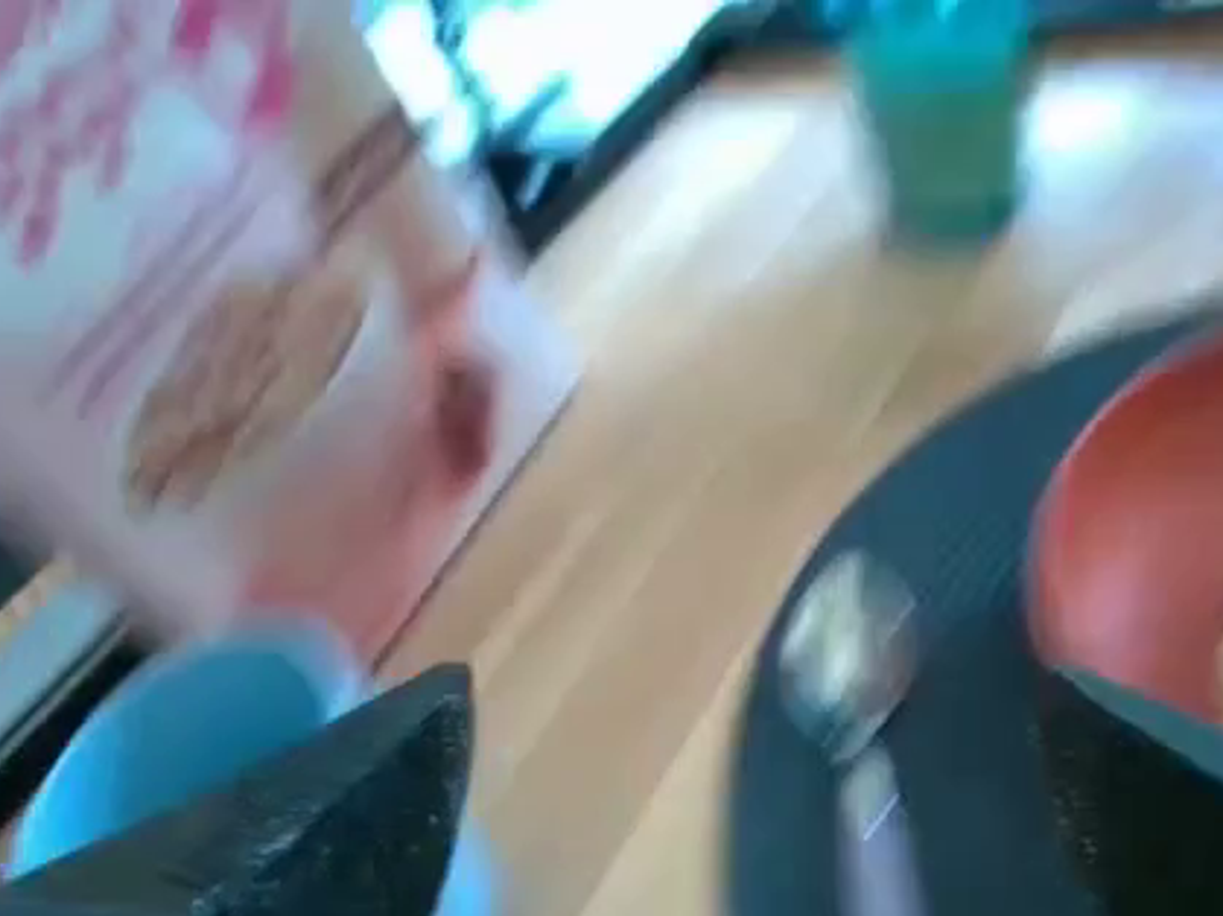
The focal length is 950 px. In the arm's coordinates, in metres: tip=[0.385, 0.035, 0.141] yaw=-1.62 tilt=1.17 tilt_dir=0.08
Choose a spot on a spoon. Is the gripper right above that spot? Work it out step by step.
Spoon: pixel (847, 657)
Spot straight below the gripper: below the picture
Offset right in the picture ≈ 0.004 m
Offset up in the picture ≈ 0.105 m
Picture right, in the arm's axes = (cos(yaw), sin(yaw)) = (cos(-1.62), sin(-1.62)) = (-0.049, -0.999)
Picture up, in the arm's axes = (-sin(yaw), cos(yaw)) = (0.999, -0.049)
Move = offset right × picture right + offset up × picture up = 0.004 × (-0.049, -0.999) + 0.105 × (0.999, -0.049) = (0.105, -0.009) m
Target = tip + move = (0.385, 0.035) + (0.105, -0.009) = (0.490, 0.026) m
Length of the move = √(0.105² + (-0.009)²) = 0.105 m
Lined up (within 0.02 m)? 0.105 ≥ 0.02, so no
